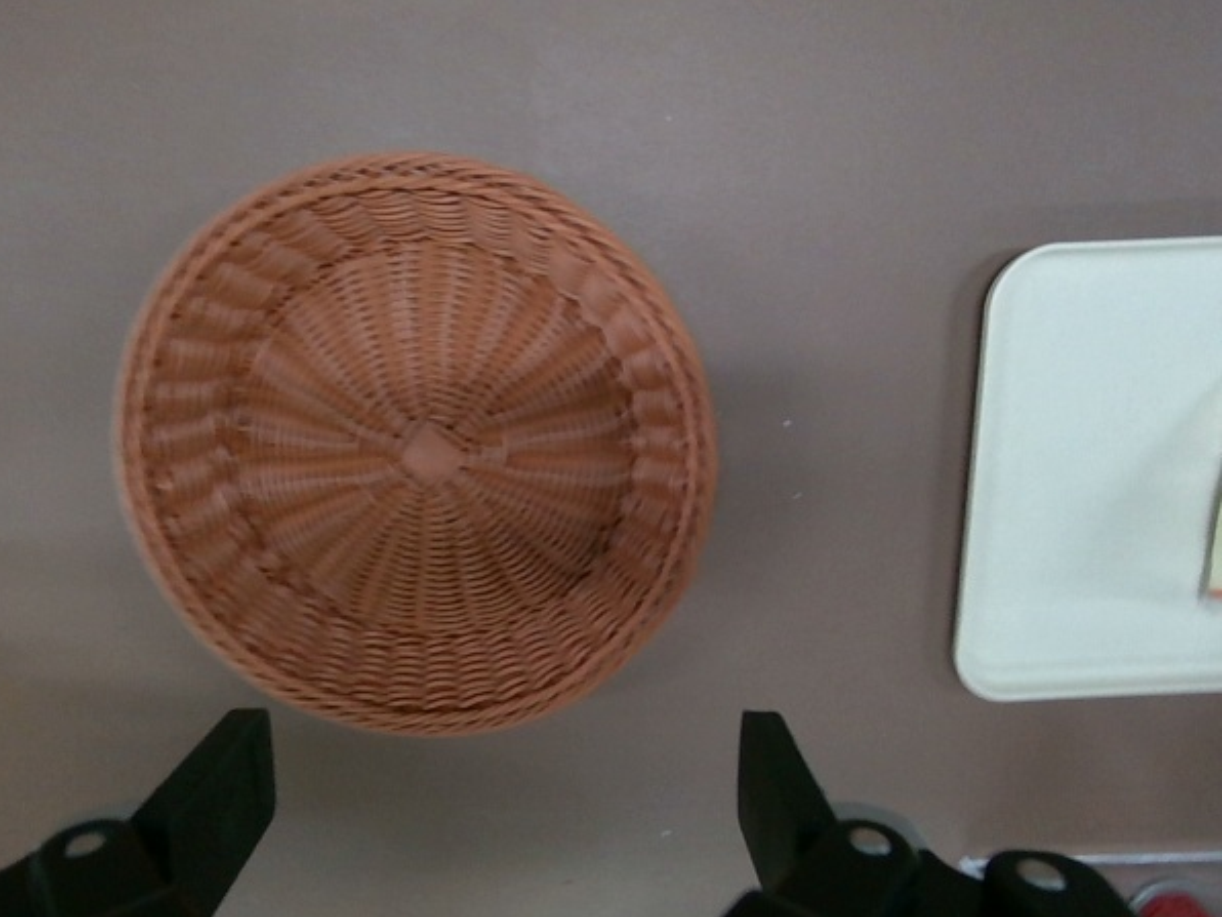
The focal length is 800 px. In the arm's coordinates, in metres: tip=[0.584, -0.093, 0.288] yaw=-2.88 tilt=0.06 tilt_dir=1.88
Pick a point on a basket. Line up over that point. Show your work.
Basket: at (423, 448)
Going straight down, the gripper lands at: (544, 451)
Error right in the picture ≈ -0.065 m
Error up in the picture ≈ 0.002 m
Picture right, in the arm's axes = (cos(yaw), sin(yaw)) = (cos(-2.88), sin(-2.88)) = (-0.966, -0.259)
Picture up, in the arm's axes = (-sin(yaw), cos(yaw)) = (0.259, -0.966)
Move = error right * picture right + error up * picture up = -0.065 * (-0.966, -0.259) + 0.002 * (0.259, -0.966) = (0.063, 0.015) m
New position = tip + move = (0.584, -0.093) + (0.063, 0.015) = (0.647, -0.078) m
Distance to move = sqrt(0.063^2 + 0.015^2) = 0.065 m
Already lined up (within 0.02 m)? 0.065 >= 0.02, so no
